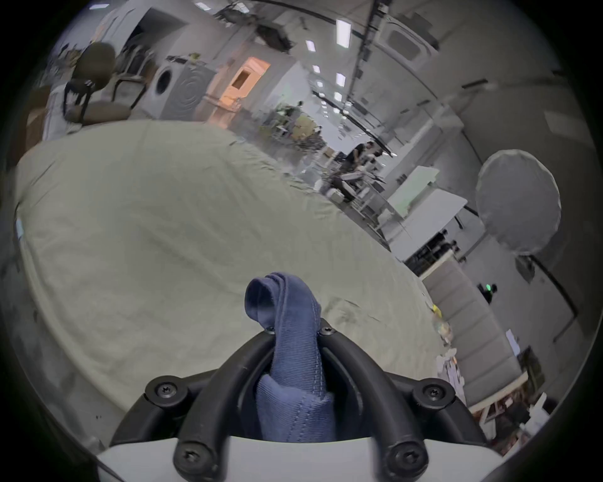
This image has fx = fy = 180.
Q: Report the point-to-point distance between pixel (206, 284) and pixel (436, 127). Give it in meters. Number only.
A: 7.24
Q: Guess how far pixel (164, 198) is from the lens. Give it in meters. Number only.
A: 0.30
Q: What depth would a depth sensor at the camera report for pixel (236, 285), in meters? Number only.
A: 0.29
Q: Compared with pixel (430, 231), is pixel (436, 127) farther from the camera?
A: Yep.
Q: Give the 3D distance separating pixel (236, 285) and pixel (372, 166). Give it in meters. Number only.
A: 4.20
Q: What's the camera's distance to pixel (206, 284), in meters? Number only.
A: 0.25
